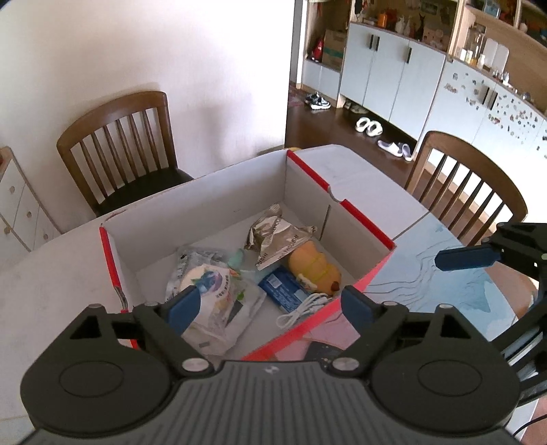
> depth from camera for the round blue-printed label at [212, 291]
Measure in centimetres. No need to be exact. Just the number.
25
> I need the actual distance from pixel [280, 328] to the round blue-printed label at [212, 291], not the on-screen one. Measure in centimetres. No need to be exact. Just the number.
11
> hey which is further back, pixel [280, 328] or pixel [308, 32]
pixel [308, 32]
